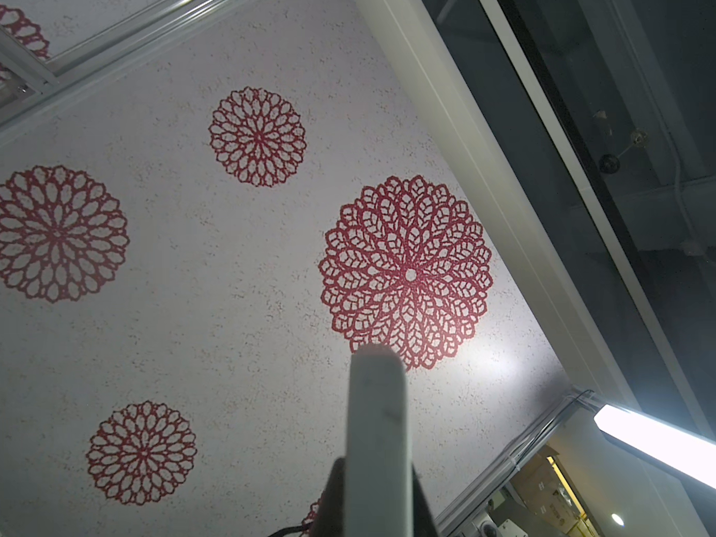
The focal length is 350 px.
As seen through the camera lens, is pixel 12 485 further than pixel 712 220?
No

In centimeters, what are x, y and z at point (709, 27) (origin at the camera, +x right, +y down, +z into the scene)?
(169.3, -108.2, 163.4)

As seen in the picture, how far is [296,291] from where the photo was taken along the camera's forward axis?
0.675m

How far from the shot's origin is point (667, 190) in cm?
175.3

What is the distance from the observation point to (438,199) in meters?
0.735

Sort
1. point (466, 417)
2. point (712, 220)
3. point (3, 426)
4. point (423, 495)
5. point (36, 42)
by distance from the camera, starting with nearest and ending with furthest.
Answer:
point (423, 495) < point (36, 42) < point (3, 426) < point (466, 417) < point (712, 220)

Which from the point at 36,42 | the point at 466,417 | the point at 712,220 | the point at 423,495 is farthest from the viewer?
the point at 712,220

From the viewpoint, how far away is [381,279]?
2.329 ft

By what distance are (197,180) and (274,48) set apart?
271mm

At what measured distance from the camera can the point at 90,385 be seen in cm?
60.4

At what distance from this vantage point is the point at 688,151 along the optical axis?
165.5 cm

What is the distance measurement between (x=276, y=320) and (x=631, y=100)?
2136mm

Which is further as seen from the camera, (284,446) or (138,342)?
(284,446)

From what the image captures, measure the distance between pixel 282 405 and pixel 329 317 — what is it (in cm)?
18.1

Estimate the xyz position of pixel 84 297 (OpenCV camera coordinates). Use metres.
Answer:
(-0.457, 0.047, 0.602)

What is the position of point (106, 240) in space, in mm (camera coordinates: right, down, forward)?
(-423, -43, 608)

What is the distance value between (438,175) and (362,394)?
718mm

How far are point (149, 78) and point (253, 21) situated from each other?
20.6 cm

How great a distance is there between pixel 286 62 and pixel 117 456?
0.725 m

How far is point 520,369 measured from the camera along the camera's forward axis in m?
0.782

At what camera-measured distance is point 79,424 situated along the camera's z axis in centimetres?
60.1

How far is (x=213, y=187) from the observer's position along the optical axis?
2.107 ft

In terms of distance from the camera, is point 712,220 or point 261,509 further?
point 712,220
